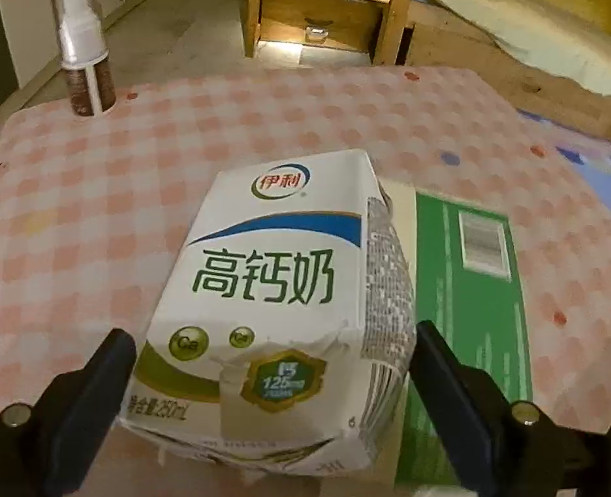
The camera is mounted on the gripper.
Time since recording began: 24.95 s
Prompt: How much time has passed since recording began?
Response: 24.95 s

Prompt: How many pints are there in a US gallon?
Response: There are 8 pints in a US gallon.

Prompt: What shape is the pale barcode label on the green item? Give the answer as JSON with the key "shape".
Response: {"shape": "rectangle"}

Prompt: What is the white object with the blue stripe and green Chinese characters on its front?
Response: A carton of milk

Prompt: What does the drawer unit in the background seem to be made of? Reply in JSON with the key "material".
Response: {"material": "wood"}

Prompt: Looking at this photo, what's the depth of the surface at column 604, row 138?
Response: Looks like 1265 mm.

